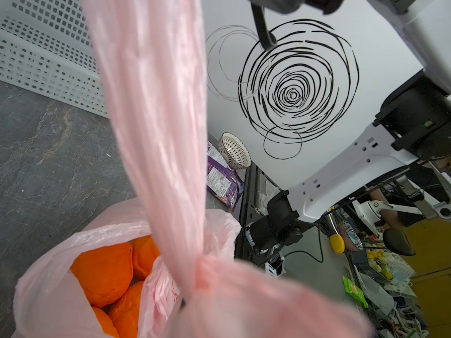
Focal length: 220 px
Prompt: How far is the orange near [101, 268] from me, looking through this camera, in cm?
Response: 24.6 cm.

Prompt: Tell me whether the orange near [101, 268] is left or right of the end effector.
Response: Left.

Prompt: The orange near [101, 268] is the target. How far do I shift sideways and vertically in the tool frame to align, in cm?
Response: Left 10.6 cm, then down 12.2 cm.

